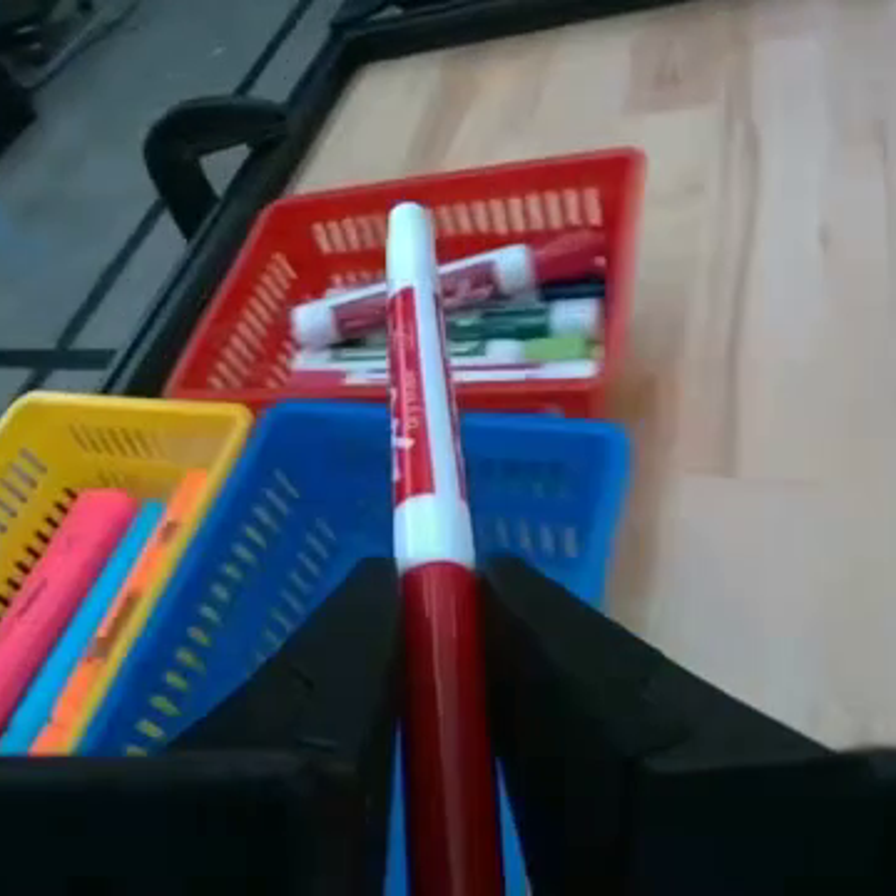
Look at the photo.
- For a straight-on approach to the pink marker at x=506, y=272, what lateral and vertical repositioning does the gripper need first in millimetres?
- 39 mm right, then 18 mm up
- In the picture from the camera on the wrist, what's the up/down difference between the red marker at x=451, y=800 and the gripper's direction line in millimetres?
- 4 mm down
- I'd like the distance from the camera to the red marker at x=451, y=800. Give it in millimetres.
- around 80 mm
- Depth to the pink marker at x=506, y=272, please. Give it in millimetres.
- around 296 mm
